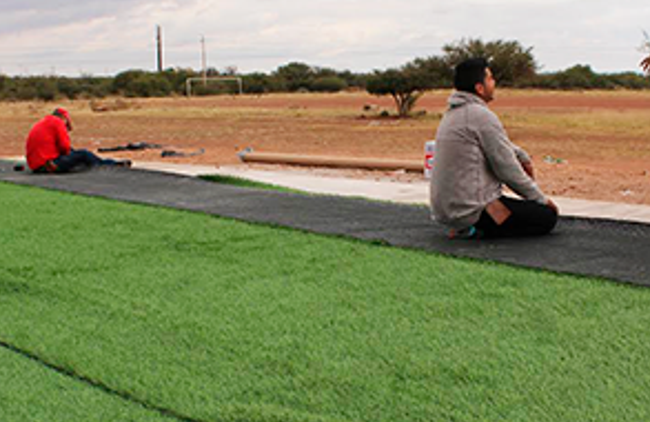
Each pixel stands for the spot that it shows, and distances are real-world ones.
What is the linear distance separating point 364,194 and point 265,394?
5.52m

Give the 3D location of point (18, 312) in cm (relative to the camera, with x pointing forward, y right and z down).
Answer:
(420, -136, 45)

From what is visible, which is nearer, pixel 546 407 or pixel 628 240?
pixel 546 407

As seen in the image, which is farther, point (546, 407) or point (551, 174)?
point (551, 174)

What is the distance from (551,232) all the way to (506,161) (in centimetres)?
72

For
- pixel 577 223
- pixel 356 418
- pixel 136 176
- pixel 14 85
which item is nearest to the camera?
pixel 356 418

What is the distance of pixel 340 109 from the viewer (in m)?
38.2

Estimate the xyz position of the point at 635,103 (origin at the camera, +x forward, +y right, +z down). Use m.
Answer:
(40.67, 13.72, -4.75)

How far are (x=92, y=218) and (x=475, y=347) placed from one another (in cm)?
442

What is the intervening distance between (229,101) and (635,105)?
22.6 meters

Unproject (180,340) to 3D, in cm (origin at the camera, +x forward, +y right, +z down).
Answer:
(360, -56, 50)

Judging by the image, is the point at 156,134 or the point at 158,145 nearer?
the point at 158,145

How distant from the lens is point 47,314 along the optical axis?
4135 millimetres

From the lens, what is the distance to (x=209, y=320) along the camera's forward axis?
3.86m

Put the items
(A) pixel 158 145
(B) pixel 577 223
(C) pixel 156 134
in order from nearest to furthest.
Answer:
(B) pixel 577 223, (A) pixel 158 145, (C) pixel 156 134

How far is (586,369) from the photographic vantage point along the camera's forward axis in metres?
3.01

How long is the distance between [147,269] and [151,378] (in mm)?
1931

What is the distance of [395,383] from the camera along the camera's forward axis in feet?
9.77

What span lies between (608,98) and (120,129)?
92.9 feet

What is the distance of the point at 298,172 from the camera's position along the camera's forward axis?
38.1 ft

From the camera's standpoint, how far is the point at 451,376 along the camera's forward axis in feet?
9.89

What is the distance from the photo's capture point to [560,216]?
20.7 ft

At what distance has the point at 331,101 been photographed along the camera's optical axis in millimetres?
48999
